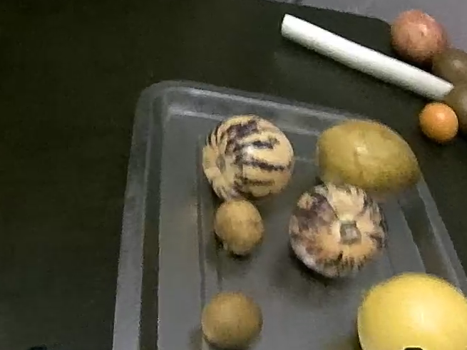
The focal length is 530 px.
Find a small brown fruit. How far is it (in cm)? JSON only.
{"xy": [232, 319], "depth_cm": 23.6}
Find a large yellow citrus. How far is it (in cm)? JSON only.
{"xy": [418, 325], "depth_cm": 22.8}
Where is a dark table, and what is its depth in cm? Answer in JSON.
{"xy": [50, 128], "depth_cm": 32.9}
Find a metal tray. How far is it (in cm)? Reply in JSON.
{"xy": [142, 271], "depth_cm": 26.1}
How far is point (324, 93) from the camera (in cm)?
44.4
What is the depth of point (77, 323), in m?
0.241
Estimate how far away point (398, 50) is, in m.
0.548
